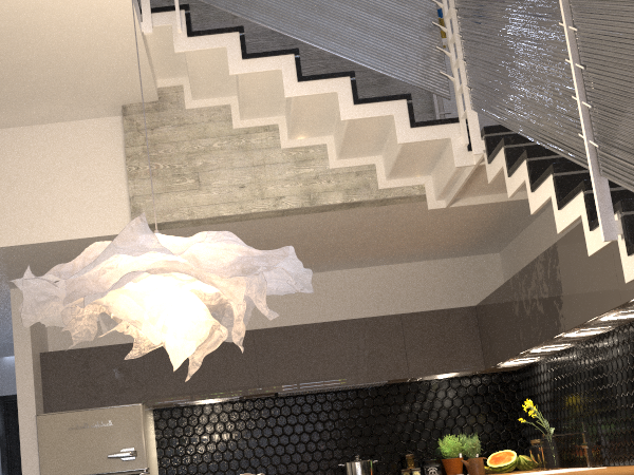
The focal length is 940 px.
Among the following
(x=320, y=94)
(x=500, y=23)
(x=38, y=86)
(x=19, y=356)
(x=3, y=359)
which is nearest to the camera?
(x=500, y=23)

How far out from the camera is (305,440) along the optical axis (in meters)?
7.67

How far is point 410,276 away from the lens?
810cm

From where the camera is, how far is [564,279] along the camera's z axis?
561 centimetres

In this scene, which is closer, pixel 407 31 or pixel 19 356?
pixel 407 31

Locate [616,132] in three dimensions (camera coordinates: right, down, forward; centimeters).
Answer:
(100, -35, 328)

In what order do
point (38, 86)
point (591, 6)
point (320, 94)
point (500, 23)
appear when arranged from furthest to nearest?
point (38, 86), point (320, 94), point (500, 23), point (591, 6)

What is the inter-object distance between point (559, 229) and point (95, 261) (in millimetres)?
2019

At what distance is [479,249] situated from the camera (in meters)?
7.96

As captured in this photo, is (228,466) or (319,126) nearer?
(319,126)

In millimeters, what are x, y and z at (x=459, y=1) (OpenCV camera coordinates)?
(736, -1229, 5119)

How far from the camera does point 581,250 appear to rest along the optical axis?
5317 millimetres

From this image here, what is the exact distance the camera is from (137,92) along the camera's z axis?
236 inches

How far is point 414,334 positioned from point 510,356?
98cm

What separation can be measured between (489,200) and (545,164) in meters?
1.75

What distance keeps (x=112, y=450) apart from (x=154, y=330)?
3955 millimetres

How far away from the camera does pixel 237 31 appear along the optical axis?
5.39 m

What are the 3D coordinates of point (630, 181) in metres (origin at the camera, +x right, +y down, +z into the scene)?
(1.02, -0.18, 3.20)

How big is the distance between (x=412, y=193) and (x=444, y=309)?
72.4 inches

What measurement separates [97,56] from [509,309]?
131 inches

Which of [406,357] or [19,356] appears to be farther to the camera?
[406,357]

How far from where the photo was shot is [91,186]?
20.3ft

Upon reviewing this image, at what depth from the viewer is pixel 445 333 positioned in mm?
7630
